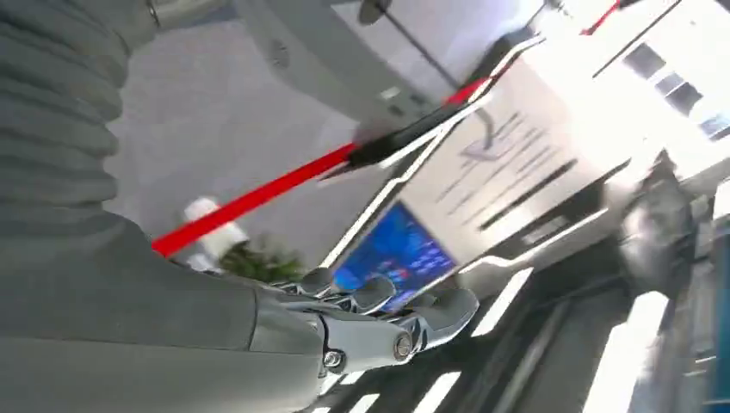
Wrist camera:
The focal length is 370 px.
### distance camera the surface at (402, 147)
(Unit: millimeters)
Its depth is about 975 millimeters.

